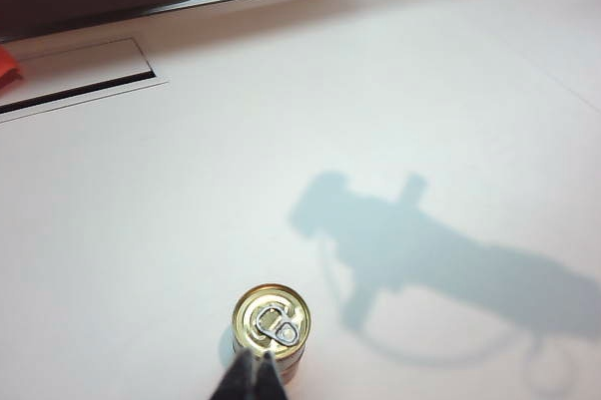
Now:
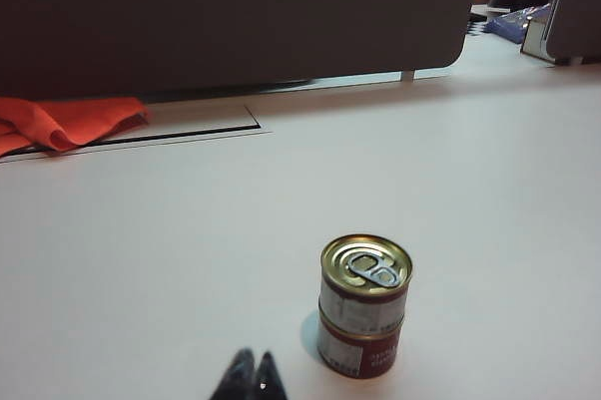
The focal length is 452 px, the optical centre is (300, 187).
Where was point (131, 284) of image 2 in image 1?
[50, 319]
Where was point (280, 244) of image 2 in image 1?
[192, 248]
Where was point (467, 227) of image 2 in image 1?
[363, 204]
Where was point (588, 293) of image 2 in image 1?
[455, 269]
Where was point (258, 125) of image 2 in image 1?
[151, 71]
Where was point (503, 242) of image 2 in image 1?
[393, 219]
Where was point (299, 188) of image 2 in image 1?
[205, 167]
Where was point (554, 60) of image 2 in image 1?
out of view
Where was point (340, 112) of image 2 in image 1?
[242, 43]
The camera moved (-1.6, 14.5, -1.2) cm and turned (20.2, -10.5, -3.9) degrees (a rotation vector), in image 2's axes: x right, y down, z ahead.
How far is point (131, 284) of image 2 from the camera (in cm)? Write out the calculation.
Match in image 1: (50, 319)
Lens distortion: small
With the camera's turn undone = (50, 319) rotated by (-20.2, 10.5, 3.9) degrees = (103, 481)
Parallax in y = 481 - 284 = 197 px
Pixels from centre = 481 - 187 = 294 px
Depth = (focal length * move down - pixels from centre * move ahead) / parallax = (452 * 14.5 - 294 * (-1.2)) / 197 = (6554 - (-352.8)) / 197 = 6906.8 / 197 = 35.1 cm
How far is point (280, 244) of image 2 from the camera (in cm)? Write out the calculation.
Match in image 1: (192, 248)
Lens distortion: small
With the camera's turn undone = (192, 248) rotated by (-20.2, 10.5, 3.9) degrees = (260, 416)
Parallax in y = 416 - 244 = 172 px
Pixels from centre = 416 - 187 = 229 px
Depth = (focal length * move down - pixels from centre * move ahead) / parallax = (452 * 14.5 - 229 * (-1.2)) / 172 = (6554 - (-274.8)) / 172 = 6828.8 / 172 = 39.7 cm
